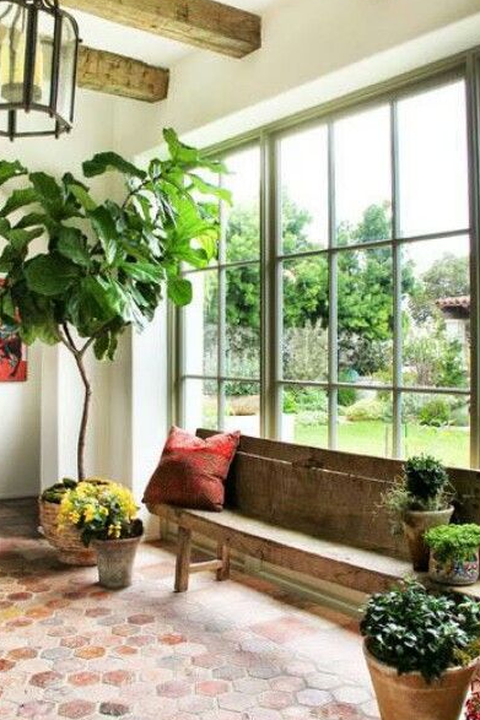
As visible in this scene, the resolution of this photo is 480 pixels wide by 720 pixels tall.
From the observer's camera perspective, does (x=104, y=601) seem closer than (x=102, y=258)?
Yes

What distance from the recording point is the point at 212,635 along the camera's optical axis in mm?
3378

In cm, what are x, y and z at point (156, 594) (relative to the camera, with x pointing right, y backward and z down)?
(-44, -395, 123)

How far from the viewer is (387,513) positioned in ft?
10.4

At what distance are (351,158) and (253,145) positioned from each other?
0.92m

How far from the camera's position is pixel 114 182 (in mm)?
5312

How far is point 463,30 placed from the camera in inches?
120

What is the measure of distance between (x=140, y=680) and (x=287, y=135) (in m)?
2.95

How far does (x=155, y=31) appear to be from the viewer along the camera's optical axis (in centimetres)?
379

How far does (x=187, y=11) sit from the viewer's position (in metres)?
3.76

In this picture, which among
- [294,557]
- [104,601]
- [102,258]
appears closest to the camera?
[294,557]

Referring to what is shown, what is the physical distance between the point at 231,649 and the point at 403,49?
2736 mm

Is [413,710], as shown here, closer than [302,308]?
Yes

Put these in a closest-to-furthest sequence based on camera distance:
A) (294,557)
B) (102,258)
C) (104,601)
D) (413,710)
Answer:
(413,710), (294,557), (104,601), (102,258)

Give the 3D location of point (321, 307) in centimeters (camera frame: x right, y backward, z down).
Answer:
(44, -401, -29)

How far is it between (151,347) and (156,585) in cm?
170

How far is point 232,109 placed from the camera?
424cm

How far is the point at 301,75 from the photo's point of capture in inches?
148

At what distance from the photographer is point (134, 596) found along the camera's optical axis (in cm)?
389

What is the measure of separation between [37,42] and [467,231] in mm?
1958

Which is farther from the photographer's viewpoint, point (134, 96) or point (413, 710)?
point (134, 96)

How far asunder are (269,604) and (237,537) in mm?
553

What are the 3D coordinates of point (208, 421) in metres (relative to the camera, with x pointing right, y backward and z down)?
(-0.21, -4.89, 0.40)
